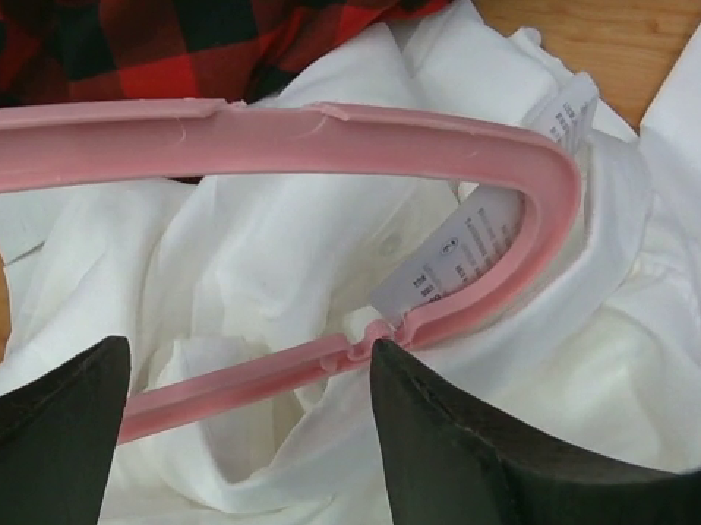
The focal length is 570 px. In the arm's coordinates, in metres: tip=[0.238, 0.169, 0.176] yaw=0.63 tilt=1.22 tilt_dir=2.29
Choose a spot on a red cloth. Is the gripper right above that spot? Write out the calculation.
Red cloth: at (57, 16)
Where the gripper would land: (287, 382)
Gap right in the image ≈ -0.124 m
Gap up in the image ≈ 0.200 m
Image right, in the arm's axes = (cos(yaw), sin(yaw)) = (cos(0.63), sin(0.63)) = (0.808, 0.589)
Image up, in the arm's axes = (-sin(yaw), cos(yaw)) = (-0.589, 0.808)
Move = gap right × image right + gap up × image up = -0.124 × (0.808, 0.589) + 0.200 × (-0.589, 0.808) = (-0.218, 0.089) m
Goal = tip + move = (0.238, 0.169) + (-0.218, 0.089) = (0.020, 0.258) m
Distance to move = √((-0.218)² + 0.089²) = 0.235 m
Lined up (within 0.02 m)? 0.235 ≥ 0.02, so no
